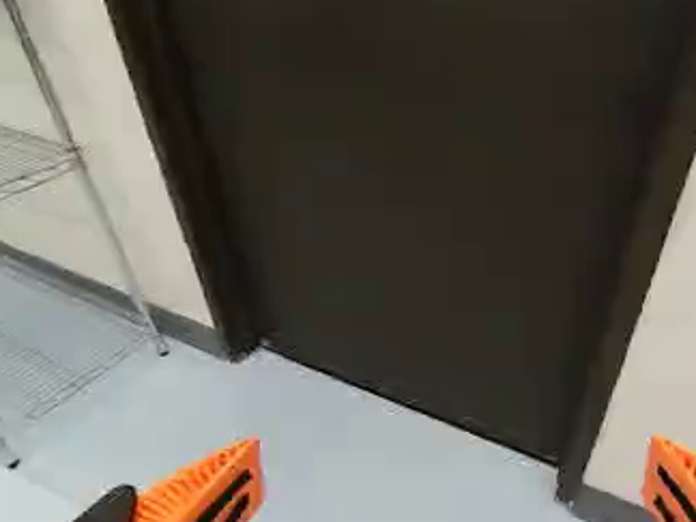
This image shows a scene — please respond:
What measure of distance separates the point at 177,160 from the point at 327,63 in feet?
1.418

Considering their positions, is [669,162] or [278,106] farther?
[278,106]

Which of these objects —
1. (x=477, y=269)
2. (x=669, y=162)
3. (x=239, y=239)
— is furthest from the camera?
(x=239, y=239)

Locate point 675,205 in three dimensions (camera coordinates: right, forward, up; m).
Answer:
(0.395, 0.579, 0.071)

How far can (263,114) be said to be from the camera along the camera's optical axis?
104.4cm

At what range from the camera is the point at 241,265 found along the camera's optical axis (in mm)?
1351

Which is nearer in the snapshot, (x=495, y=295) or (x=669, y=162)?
(x=669, y=162)

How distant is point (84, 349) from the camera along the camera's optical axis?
5.246 feet

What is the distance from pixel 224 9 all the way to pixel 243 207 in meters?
0.393

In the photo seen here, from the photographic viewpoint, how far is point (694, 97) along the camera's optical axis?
0.525m

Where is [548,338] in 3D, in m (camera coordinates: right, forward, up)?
(0.370, 0.897, -0.141)

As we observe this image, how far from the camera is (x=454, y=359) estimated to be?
3.500 ft

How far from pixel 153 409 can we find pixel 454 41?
3.693 feet

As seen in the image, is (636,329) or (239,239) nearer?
(636,329)

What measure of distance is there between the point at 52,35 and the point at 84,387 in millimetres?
832

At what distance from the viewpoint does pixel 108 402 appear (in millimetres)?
1407

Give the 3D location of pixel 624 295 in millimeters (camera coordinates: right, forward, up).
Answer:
(394, 684, -46)

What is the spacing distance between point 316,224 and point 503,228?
41.1 cm

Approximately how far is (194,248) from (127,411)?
0.471 meters

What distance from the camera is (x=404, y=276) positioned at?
3.375ft

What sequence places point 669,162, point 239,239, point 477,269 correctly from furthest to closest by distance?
point 239,239, point 477,269, point 669,162

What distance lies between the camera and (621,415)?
2.617ft

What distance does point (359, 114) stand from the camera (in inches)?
35.65
